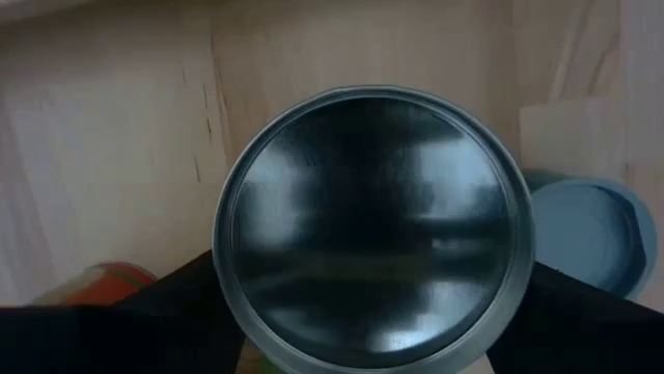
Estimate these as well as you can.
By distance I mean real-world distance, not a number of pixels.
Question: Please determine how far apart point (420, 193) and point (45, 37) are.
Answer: 7 inches

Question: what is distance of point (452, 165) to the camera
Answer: 3 inches

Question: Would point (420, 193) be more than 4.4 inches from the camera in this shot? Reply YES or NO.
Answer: NO

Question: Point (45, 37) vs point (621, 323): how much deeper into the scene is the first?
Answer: 4 inches

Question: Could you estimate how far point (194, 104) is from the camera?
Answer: 6 inches

